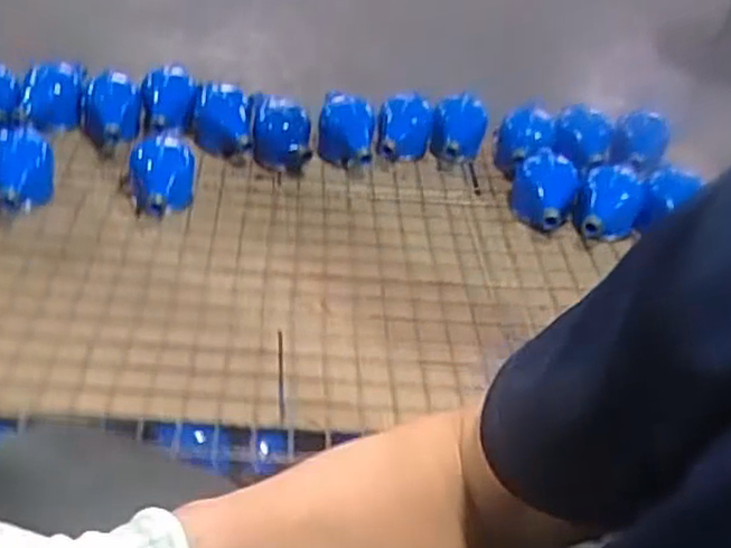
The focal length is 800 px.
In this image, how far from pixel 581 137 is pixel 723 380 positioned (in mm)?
879

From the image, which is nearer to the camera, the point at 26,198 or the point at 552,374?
the point at 552,374

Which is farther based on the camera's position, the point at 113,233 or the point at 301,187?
the point at 301,187

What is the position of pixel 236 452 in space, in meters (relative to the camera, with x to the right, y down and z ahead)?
(-0.117, 0.161, 0.724)

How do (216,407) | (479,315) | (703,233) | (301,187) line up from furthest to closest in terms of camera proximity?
(301,187), (479,315), (216,407), (703,233)

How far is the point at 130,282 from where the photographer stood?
2.952ft

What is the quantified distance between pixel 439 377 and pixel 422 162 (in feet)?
1.22

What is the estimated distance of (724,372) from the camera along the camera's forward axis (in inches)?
10.13

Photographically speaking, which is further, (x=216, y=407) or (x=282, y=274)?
(x=282, y=274)

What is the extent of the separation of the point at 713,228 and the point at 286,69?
4.995ft

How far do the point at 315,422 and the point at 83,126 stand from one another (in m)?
0.59

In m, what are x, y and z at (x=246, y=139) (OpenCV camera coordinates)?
(-0.157, -0.178, 1.040)

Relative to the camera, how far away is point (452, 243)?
101.7cm

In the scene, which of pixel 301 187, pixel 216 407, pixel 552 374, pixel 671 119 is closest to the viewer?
pixel 552 374

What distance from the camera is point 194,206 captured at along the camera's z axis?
1.01 m

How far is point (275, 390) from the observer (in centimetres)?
79.3

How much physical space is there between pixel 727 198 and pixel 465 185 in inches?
33.04

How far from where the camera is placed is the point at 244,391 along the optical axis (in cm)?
78.6

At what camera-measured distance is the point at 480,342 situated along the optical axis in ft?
2.94

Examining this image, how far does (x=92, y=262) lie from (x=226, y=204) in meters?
0.20

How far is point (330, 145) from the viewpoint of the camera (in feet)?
3.56

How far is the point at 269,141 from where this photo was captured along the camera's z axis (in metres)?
1.06

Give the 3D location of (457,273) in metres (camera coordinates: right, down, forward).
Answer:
(0.112, -0.001, 0.986)
